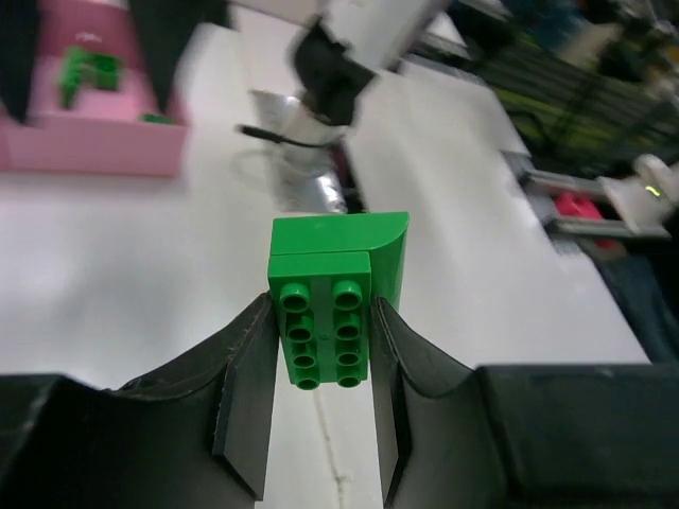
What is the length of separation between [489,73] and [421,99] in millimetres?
2843

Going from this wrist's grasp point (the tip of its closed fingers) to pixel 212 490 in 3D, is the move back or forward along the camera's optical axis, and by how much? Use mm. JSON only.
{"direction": "back", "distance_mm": 76}

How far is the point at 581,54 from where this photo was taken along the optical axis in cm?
419.8

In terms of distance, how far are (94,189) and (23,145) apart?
0.210 feet

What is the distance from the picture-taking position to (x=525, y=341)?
1.835 feet

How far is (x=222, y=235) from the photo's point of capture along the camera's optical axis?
433 millimetres

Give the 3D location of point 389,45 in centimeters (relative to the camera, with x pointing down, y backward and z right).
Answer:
(-20.8, -41.0, 4.6)

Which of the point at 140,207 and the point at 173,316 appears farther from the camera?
the point at 140,207

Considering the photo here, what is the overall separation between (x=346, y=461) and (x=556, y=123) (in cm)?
362.1

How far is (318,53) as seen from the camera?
41.5cm

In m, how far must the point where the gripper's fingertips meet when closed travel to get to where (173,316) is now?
0.26

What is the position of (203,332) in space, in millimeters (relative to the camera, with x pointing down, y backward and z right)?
(69, -371, -126)

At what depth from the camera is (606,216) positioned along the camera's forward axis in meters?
0.90

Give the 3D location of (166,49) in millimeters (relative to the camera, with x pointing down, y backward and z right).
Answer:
(-85, -169, -73)

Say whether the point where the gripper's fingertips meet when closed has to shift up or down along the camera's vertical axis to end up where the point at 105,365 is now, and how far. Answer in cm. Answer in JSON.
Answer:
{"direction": "down", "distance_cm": 6.8}

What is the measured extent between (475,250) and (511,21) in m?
1.17

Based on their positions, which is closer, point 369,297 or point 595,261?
point 369,297

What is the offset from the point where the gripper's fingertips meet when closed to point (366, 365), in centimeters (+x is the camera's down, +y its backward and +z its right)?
(2.3, -0.8, 1.5)

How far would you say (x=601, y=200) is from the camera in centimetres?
90.0

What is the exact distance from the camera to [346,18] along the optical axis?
1.295 feet

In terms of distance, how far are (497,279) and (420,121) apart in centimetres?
31.8

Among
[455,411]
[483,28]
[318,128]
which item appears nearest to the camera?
[455,411]

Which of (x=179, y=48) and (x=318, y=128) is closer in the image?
(x=179, y=48)

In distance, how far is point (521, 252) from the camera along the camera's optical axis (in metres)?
0.67

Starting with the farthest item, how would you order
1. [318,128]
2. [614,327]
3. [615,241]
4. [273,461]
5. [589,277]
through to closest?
[615,241] > [589,277] > [614,327] > [318,128] > [273,461]

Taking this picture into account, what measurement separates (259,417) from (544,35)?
5242 mm

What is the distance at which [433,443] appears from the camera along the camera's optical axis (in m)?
0.05
